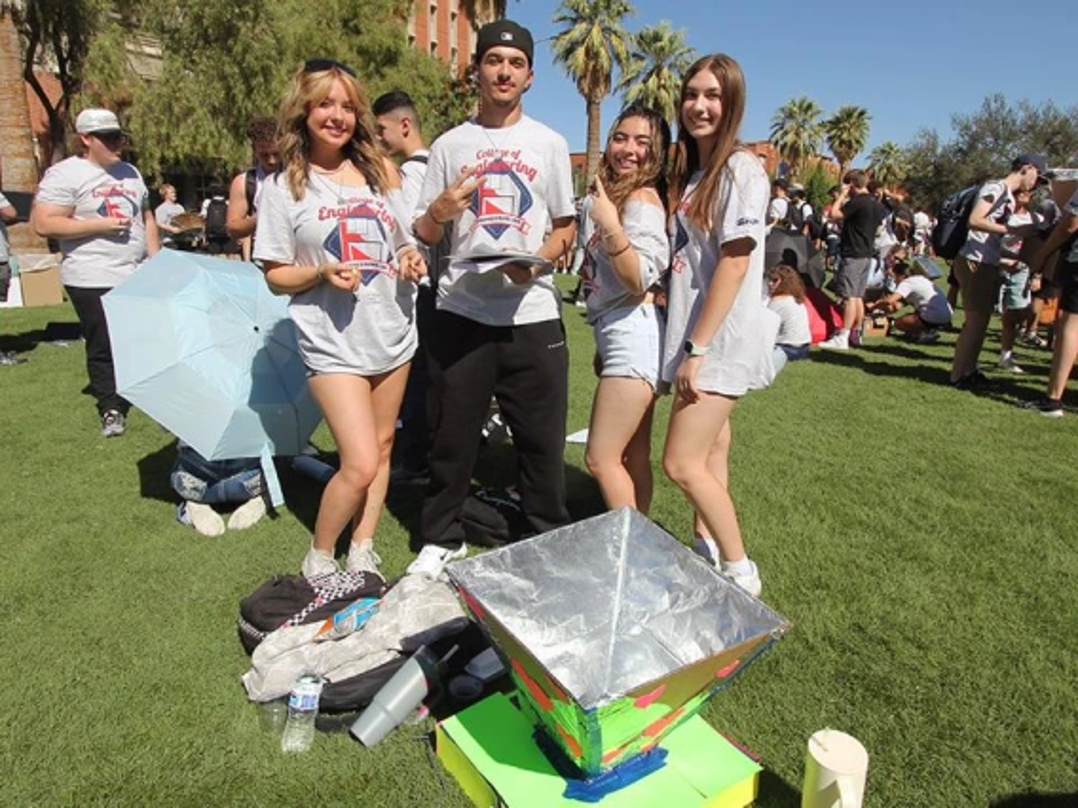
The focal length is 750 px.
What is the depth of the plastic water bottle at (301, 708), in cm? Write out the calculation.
Endpoints: (308, 673), (294, 753)
Physical size ≈ 24.9 cm
Size in pixels = √((308 − 294)² + (753 − 673)²) = 81 px
Depth = focal length × physical size ÷ size in pixels = 750 × 24.9 ÷ 81 = 230.6 cm
